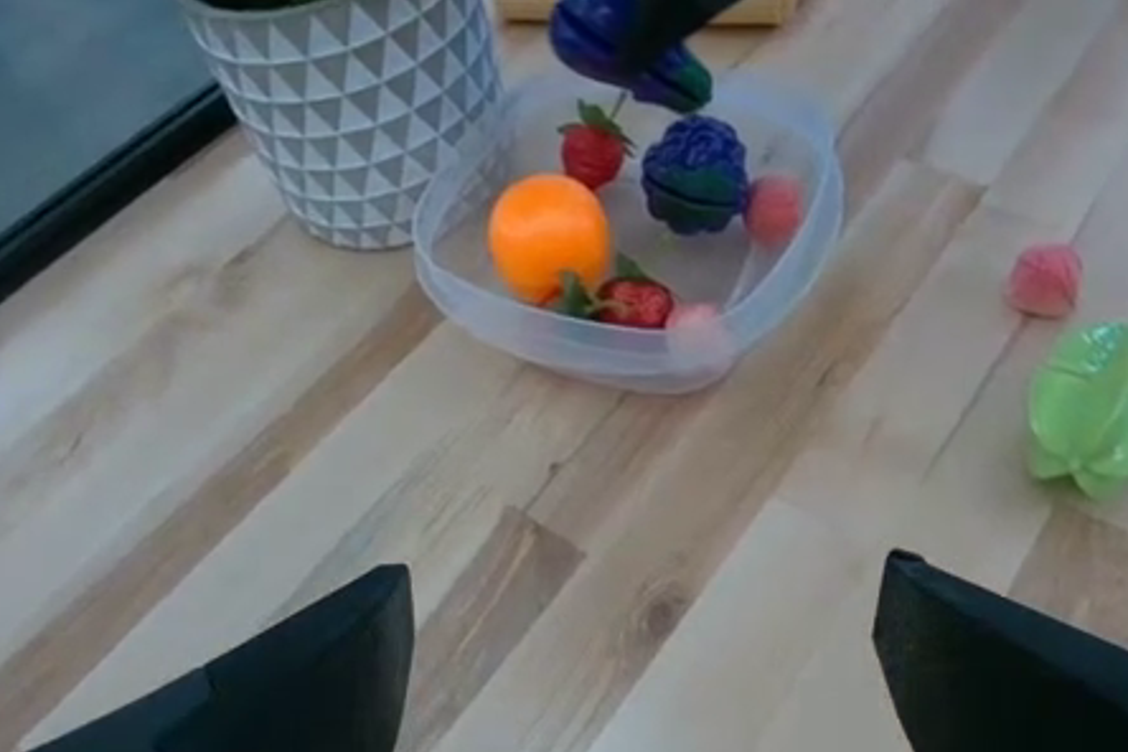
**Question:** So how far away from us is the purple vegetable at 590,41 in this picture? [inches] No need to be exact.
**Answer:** 12 inches.

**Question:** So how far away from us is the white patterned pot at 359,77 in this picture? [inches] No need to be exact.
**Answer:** 14 inches.

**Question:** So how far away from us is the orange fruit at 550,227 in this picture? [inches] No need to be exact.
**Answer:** 14 inches.

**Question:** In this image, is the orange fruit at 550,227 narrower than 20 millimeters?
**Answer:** No.

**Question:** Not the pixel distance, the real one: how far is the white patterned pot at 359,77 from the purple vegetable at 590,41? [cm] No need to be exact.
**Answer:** 11 centimeters.

